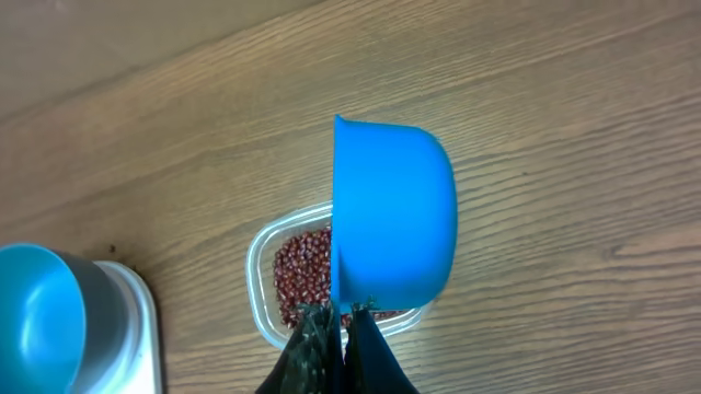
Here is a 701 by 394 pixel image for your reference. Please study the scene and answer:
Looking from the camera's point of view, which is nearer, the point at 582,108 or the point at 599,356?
the point at 599,356

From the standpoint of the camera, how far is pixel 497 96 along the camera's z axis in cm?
37.7

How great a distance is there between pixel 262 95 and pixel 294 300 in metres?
0.250

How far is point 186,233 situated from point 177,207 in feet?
0.116

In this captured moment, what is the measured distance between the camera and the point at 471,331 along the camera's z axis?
13.16 inches

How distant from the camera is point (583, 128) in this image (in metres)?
0.353

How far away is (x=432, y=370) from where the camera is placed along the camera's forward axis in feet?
1.096

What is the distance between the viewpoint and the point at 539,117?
1.193ft

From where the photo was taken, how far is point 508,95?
1.229 ft

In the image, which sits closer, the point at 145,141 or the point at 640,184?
the point at 640,184

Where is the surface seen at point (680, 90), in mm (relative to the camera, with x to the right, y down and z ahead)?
(323, -102, 342)

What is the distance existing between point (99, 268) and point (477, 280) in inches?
14.86

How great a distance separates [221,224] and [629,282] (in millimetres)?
411

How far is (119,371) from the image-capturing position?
360mm

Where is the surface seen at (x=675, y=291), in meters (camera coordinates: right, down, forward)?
(0.287, 0.085, 0.309)

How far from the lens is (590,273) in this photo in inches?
12.77

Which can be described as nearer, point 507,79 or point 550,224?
point 550,224

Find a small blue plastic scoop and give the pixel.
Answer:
[394, 213]
